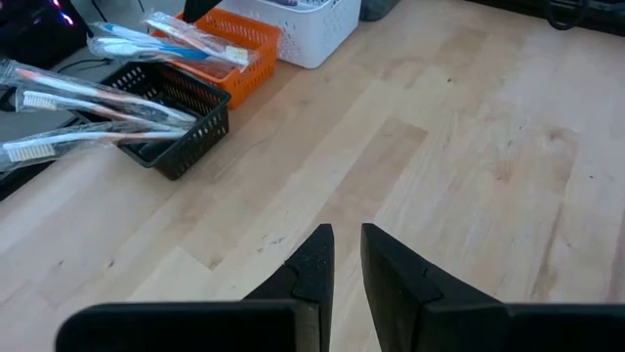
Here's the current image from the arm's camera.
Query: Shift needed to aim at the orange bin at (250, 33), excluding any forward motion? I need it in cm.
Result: 9.6 cm left; 9.3 cm up.
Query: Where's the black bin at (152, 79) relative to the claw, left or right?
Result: Left.
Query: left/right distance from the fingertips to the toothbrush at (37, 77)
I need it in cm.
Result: 30.5 cm left.
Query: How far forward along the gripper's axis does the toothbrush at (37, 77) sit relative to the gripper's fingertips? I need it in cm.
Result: 25.0 cm.
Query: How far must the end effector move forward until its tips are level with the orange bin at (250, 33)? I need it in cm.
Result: 35.5 cm.
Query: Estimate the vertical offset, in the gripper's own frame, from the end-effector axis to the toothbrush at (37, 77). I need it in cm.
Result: 4.3 cm up.
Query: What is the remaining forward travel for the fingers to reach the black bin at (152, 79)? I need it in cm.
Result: 32.2 cm.
